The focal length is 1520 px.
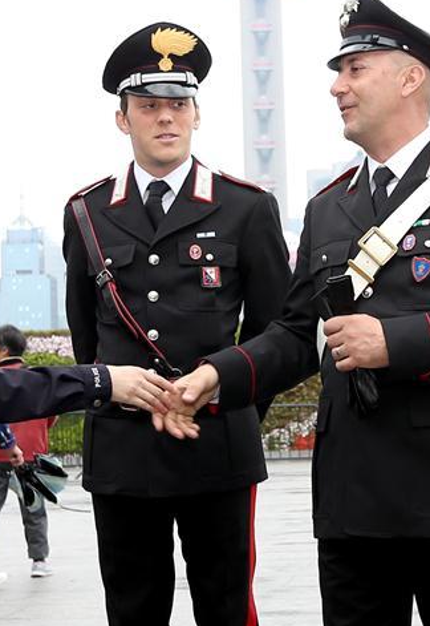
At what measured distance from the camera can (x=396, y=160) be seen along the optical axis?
3.84m

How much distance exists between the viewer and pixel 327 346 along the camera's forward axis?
12.4 feet

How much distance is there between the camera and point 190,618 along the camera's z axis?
9.21m

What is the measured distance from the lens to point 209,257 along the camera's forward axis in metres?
4.30

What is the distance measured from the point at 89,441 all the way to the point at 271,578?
6.75 meters

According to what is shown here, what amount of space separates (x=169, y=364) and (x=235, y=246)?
1.29 ft

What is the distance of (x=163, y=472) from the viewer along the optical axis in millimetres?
4134

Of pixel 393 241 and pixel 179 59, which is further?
pixel 179 59

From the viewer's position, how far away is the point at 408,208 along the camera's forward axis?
3709 millimetres

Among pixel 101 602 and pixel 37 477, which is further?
pixel 101 602

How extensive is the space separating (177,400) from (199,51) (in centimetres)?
110

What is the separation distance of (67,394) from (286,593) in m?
6.50

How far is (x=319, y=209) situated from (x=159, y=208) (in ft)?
1.87

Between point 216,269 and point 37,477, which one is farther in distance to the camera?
point 37,477

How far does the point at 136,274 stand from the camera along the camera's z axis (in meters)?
4.32

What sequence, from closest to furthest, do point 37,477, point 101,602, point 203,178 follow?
point 203,178
point 37,477
point 101,602

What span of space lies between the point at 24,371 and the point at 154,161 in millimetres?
909

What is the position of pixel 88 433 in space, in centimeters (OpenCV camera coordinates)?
(-36, 35, 433)

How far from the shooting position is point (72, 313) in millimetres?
4561

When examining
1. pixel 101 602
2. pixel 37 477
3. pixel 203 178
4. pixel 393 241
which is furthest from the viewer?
pixel 101 602

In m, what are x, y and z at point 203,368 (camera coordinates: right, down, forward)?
(-0.03, 0.15, 4.02)

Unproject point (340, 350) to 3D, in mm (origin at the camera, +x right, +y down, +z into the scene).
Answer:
(296, 88, 3604)

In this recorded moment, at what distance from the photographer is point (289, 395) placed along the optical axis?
90.0 ft
